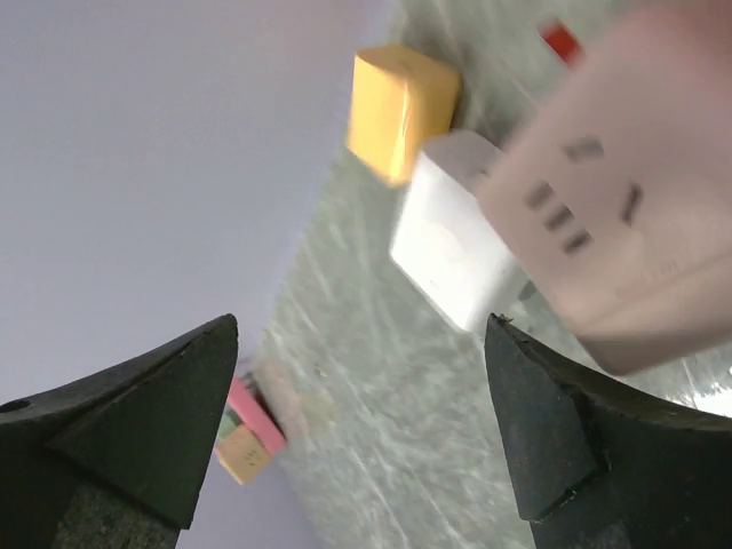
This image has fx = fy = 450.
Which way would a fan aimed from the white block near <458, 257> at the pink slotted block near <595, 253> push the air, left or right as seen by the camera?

right

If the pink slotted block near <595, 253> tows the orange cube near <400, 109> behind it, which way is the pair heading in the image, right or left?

right

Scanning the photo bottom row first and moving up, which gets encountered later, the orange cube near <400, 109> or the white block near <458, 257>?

the orange cube

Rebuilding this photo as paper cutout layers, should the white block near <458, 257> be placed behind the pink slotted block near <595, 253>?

yes

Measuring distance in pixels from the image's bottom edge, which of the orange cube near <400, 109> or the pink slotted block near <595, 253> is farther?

the orange cube

